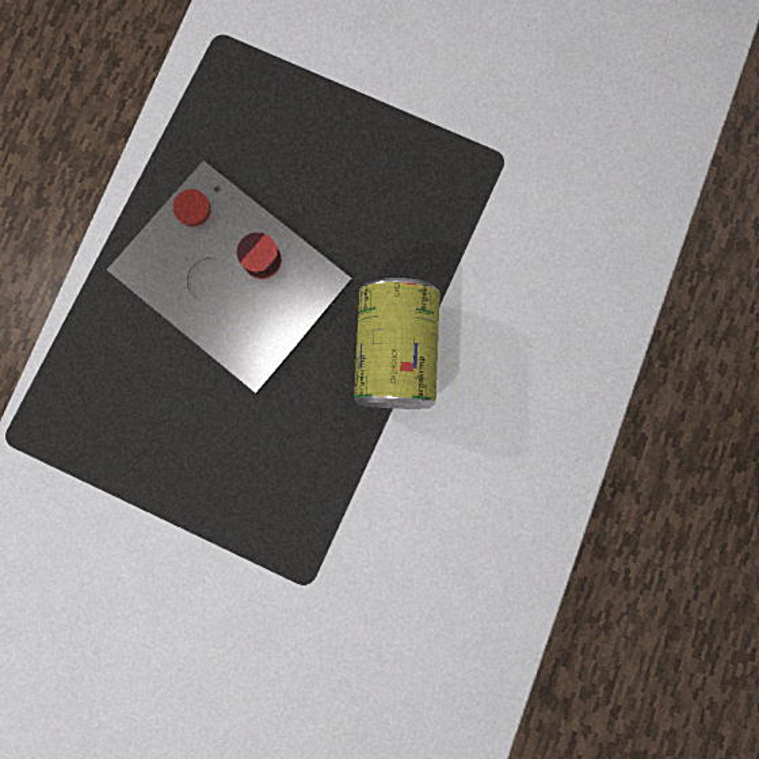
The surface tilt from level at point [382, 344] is 21°.
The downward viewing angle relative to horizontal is 83°.
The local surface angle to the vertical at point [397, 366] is 89°.
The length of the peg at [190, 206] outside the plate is 0.8cm.
